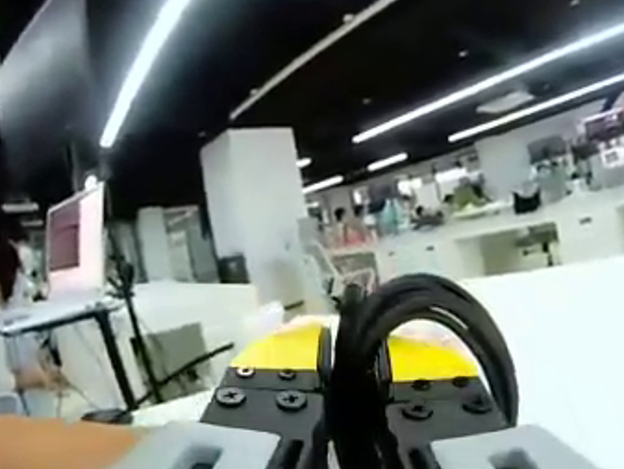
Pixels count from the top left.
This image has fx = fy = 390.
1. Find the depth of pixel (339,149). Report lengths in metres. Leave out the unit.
5.21
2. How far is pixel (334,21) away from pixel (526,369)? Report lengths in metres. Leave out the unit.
3.38
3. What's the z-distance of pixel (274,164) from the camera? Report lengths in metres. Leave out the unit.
4.93
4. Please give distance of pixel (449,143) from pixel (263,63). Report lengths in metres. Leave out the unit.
2.55
